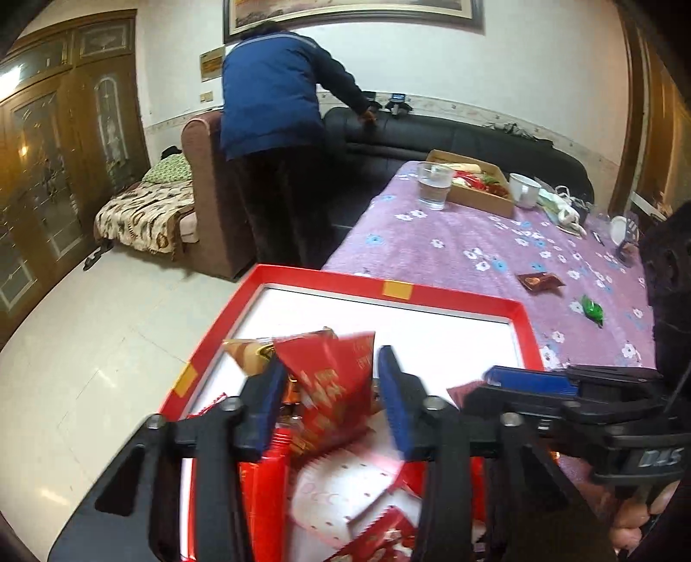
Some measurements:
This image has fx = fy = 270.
> Report the depth value at the surface at (439, 193).
Roughly 423 mm.
> At which pixel can you see a brown-red packet, and how far away, in millimeters? (Use not visible if it's out of view.)
(539, 282), 272 mm
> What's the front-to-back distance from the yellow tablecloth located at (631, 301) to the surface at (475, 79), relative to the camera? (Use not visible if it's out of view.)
not visible
> Where along the depth axis is the red foil packet located at (332, 381), counting from the camera? (Use not visible if it's out of view.)
It's roughly 95 mm from the lens.
